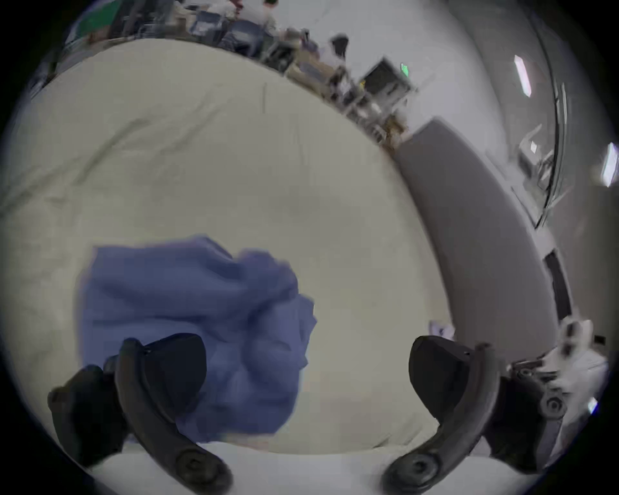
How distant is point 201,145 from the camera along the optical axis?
0.233 meters

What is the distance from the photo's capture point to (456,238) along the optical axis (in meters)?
0.683

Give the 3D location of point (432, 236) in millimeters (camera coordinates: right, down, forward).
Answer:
(621, -59, 792)

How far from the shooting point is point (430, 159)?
87.3 cm

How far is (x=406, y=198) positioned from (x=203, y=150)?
99.1 centimetres

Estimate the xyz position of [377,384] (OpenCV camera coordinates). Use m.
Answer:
(0.131, 0.263, 0.273)

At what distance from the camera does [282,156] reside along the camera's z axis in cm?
36.3

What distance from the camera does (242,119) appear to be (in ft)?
1.071

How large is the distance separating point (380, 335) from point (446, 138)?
3.936 ft

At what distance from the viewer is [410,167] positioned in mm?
991

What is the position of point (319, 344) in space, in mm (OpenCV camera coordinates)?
(14, 136, 238)

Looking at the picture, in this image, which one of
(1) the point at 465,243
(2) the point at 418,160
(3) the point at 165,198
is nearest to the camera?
(3) the point at 165,198

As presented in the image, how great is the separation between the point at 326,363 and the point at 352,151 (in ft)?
2.604

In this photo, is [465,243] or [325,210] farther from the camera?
[465,243]

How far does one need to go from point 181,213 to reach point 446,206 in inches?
41.06

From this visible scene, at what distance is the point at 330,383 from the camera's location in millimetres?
219

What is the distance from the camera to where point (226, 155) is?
0.261 meters

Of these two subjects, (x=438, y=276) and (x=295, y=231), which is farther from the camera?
(x=438, y=276)

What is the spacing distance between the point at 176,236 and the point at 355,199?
46.1cm

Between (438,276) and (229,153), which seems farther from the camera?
(438,276)

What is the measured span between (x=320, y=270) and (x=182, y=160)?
278mm

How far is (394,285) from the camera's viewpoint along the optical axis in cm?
46.0

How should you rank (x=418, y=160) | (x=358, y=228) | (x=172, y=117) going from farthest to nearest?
1. (x=418, y=160)
2. (x=358, y=228)
3. (x=172, y=117)
